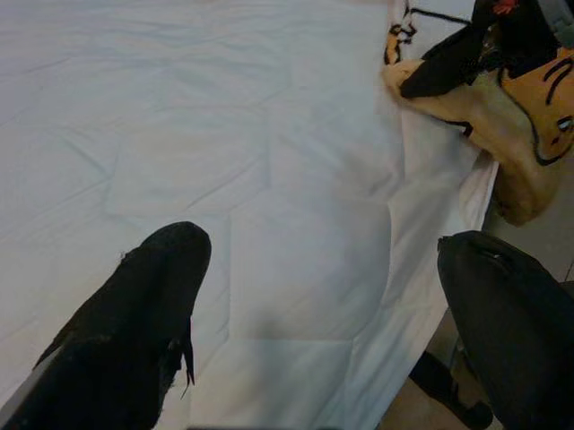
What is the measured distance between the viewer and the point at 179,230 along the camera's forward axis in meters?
0.093

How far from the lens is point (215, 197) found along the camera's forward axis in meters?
0.268

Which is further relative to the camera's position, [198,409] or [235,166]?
[235,166]

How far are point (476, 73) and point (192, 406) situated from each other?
0.292 metres

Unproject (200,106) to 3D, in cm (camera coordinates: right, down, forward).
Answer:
(-7.9, -9.5, 31.8)

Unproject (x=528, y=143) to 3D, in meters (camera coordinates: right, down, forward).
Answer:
(0.224, -0.068, 0.345)

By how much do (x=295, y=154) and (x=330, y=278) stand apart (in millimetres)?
100

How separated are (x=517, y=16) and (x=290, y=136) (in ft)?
0.548

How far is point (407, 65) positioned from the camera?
30.7 centimetres

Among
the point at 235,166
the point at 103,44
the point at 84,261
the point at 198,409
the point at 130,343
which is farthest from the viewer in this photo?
the point at 103,44

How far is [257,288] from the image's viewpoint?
0.782 ft

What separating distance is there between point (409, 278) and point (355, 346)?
0.073m

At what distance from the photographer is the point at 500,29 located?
0.755 feet

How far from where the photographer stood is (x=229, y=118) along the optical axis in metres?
0.309

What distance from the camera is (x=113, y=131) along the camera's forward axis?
307mm

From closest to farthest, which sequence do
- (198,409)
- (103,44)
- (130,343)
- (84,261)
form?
(130,343) < (198,409) < (84,261) < (103,44)

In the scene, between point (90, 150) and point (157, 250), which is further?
point (90, 150)

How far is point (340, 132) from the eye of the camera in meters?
0.299

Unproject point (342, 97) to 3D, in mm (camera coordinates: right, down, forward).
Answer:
(44, -102, 317)

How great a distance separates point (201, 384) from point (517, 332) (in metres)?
0.187

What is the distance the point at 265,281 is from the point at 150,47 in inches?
10.97

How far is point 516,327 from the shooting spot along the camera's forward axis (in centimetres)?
7.0

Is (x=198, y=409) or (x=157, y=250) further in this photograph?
(x=198, y=409)
